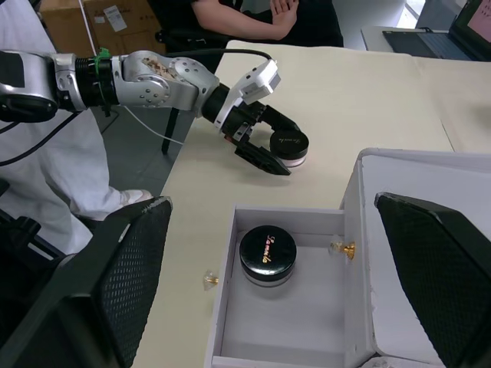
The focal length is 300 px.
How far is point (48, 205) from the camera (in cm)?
79.6
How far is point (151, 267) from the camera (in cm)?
8.3
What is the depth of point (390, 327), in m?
0.165
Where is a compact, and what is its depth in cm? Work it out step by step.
Pixel: (268, 248)
Edges: (267, 225), (267, 286)
Apparent span = 286 - 225 = 61 px
Real span ~ 5.6 cm
Distance = focal length * real span / apparent span = 300 * 5.6 / 61 = 27.5 cm
